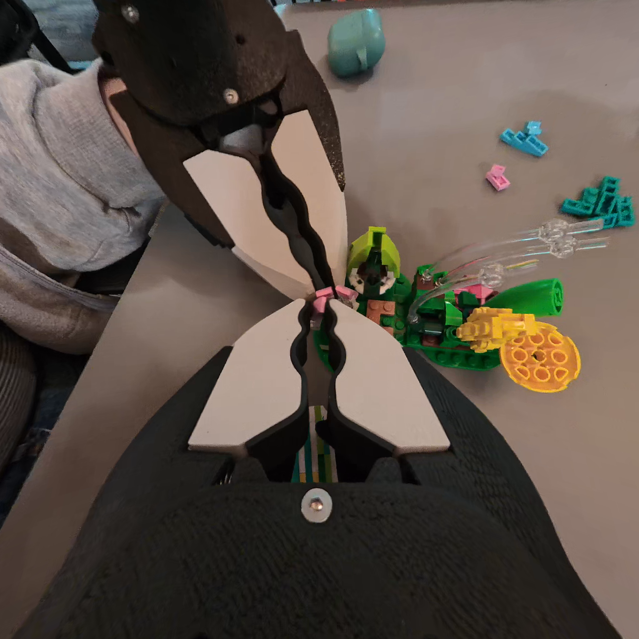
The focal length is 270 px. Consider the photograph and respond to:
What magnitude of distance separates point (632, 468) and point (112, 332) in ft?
1.01

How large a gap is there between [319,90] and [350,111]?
0.14 metres

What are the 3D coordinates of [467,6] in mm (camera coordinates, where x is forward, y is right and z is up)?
(271, 149, 316)

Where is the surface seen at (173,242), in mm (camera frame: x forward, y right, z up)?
(211, -115, 61)

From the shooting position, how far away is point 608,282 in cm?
16.0

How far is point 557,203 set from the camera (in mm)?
182

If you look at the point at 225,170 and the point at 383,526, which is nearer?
the point at 383,526

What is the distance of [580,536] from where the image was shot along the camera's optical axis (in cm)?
12.2

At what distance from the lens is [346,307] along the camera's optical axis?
0.12m

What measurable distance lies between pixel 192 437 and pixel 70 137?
0.733 ft

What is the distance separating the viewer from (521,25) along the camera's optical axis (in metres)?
0.25

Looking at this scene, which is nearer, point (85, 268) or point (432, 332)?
point (432, 332)

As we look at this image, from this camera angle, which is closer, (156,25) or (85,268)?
(156,25)

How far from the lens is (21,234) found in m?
0.20

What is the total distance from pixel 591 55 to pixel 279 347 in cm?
36.2

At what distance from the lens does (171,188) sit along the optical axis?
11.6cm

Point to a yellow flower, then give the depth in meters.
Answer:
(491,328), 0.109 meters

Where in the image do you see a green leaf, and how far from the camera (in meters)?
[525, 297], 0.112 meters

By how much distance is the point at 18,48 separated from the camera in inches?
45.44
